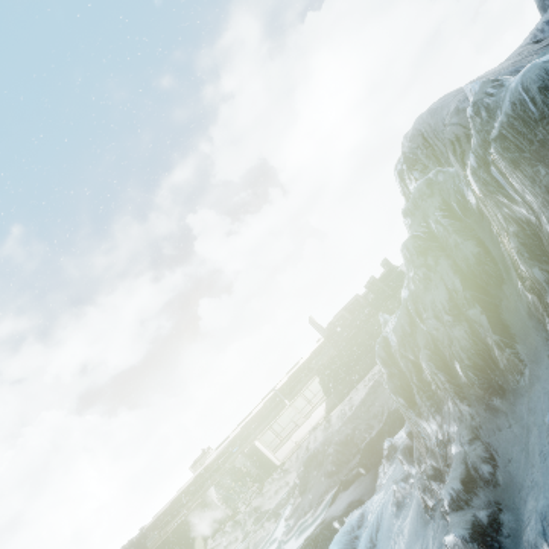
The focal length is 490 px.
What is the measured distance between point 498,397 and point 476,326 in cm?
87

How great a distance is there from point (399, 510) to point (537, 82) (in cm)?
734

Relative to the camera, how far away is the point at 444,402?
6.06m

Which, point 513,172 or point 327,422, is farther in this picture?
point 327,422

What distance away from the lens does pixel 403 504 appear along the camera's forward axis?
8.60 meters

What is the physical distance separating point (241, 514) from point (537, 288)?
33563 millimetres

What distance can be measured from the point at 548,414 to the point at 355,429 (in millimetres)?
16772

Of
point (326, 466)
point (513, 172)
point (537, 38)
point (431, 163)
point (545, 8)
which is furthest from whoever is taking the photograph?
point (545, 8)

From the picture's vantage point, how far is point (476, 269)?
615cm

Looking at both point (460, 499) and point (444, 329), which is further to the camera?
point (444, 329)

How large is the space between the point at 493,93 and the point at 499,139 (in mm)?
680

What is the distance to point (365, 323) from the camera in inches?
1524

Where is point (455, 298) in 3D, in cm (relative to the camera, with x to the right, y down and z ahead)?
(226, 35, 614)

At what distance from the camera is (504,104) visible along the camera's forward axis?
16.4 ft

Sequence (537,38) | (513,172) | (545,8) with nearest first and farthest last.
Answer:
(513,172), (537,38), (545,8)

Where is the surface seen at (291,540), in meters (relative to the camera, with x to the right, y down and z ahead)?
(0.71, 10.94, 18.48)

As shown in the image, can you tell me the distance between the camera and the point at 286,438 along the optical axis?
3641cm

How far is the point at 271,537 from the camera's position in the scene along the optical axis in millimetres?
22182

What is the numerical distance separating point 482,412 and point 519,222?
2119 millimetres

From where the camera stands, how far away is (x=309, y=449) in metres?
32.2

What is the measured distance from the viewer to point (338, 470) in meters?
19.4

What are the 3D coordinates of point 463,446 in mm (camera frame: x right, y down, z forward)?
(2201, 2021, 5463)

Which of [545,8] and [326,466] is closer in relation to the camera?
[326,466]
